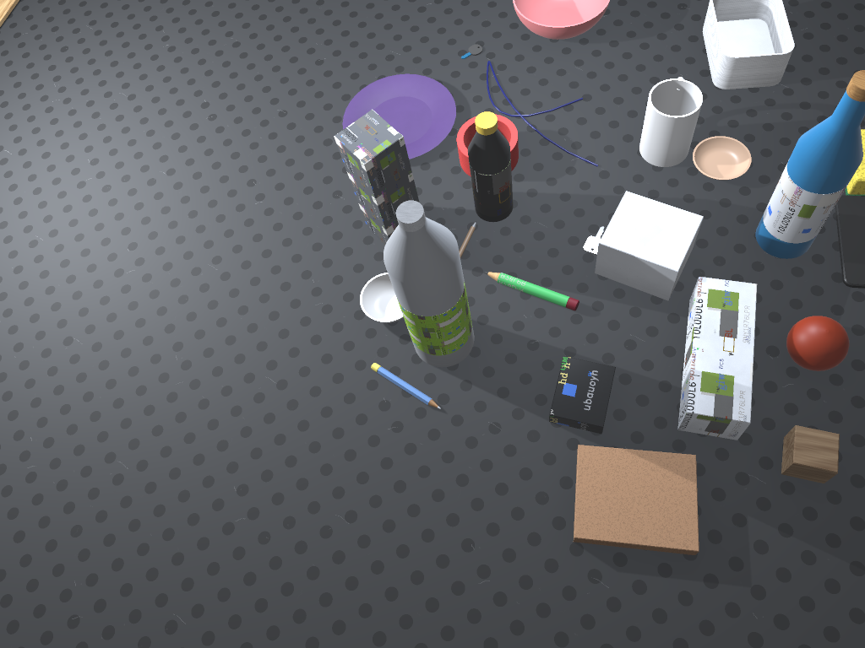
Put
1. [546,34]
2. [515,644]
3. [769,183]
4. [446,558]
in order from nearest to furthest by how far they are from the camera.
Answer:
[515,644] → [446,558] → [769,183] → [546,34]

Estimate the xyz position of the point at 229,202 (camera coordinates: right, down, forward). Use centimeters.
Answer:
(-34.3, -20.4, 120.4)

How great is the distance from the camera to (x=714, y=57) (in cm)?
117.2

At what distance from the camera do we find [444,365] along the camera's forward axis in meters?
1.009

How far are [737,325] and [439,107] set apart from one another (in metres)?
0.617

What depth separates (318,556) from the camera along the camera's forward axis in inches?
36.01

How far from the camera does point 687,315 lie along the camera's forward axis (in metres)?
1.001

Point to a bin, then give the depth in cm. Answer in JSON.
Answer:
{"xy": [747, 38], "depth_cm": 121.7}

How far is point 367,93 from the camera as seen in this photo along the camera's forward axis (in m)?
1.261

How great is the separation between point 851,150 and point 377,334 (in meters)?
0.650

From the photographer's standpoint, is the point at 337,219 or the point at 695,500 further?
the point at 337,219

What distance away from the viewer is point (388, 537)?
2.998 feet

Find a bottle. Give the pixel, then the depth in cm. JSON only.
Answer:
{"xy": [491, 170], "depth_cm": 100.5}

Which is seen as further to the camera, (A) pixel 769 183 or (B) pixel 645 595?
(A) pixel 769 183

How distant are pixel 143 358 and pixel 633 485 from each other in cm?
73.3

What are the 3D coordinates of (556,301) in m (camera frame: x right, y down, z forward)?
(0.177, -0.032, 1.024)

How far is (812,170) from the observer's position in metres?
0.864

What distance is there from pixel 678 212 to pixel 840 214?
0.833ft

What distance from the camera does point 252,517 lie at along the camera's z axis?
0.949m
